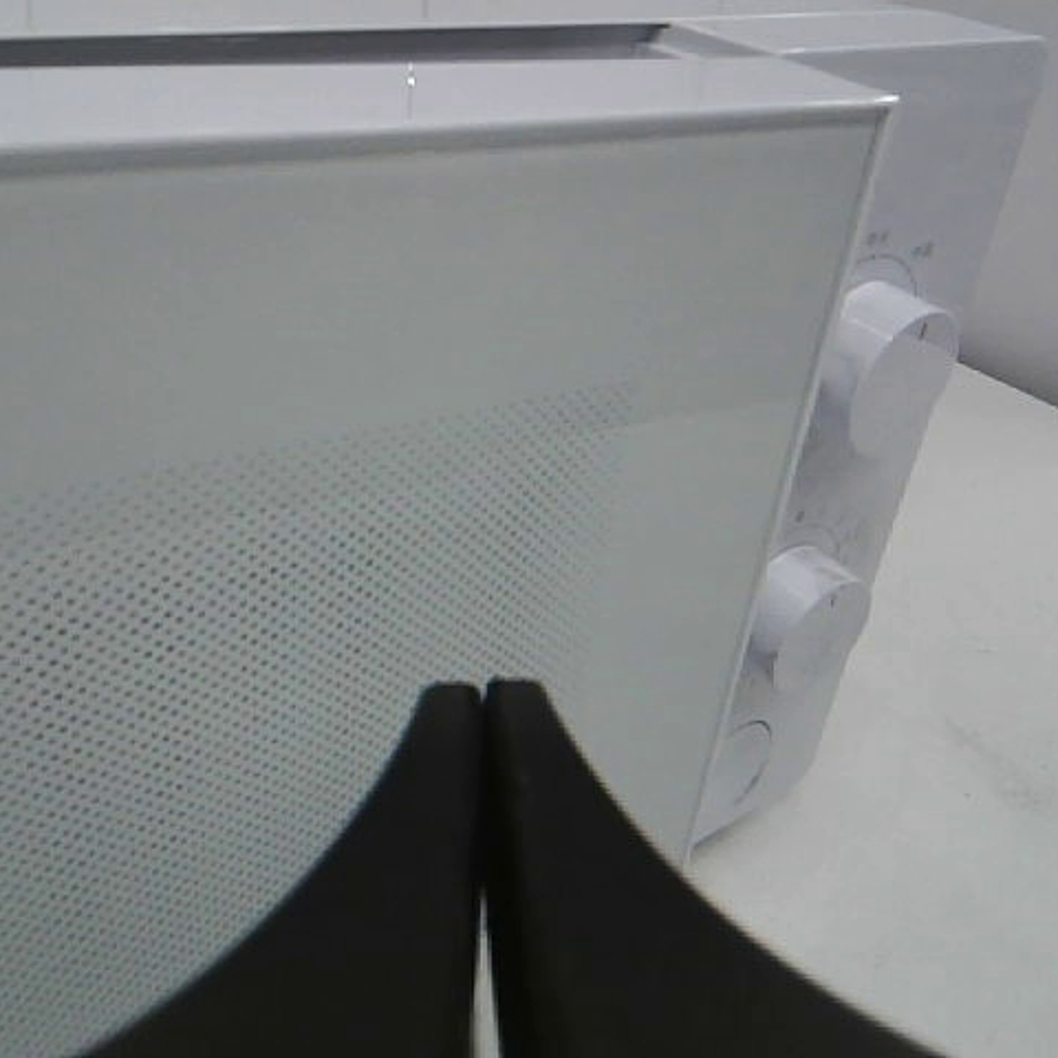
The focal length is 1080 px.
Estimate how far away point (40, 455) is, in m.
0.140
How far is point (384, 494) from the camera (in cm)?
17.0
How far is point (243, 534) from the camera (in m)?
0.160
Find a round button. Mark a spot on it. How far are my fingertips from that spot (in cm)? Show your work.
Where the fingertips would meet: pixel (482, 766), depth ~ 12.1 cm
Round button: pixel (812, 607), depth ~ 27.7 cm
Forward = object depth - fingertip depth = 27.7 - 12.1 = 15.6 cm
Right of the fingertips ~ 8.4 cm
Down from the fingertips ~ 0.0 cm
Total distance = sqrt(forward**2 + right**2 + down**2) = sqrt(15.6**2 + 8.4**2 + 0.0**2) = 17.7 cm
